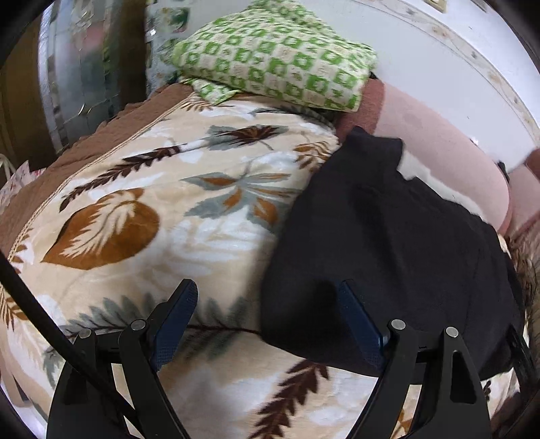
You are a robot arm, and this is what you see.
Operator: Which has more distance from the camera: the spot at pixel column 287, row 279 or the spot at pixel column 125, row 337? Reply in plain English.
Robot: Probably the spot at pixel column 287, row 279.
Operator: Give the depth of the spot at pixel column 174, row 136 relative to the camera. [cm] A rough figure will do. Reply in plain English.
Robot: The camera is 34 centimetres from the spot at pixel column 174, row 136.
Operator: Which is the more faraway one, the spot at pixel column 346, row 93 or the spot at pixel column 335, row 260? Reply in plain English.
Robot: That's the spot at pixel column 346, row 93.
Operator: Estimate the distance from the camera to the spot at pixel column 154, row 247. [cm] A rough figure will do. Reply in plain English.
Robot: 19 centimetres or so.
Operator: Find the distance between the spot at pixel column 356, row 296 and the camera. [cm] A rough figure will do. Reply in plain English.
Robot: 9 centimetres from the camera.
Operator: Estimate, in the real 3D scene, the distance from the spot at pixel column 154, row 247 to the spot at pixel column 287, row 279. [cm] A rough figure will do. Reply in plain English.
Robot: 14 centimetres or so.
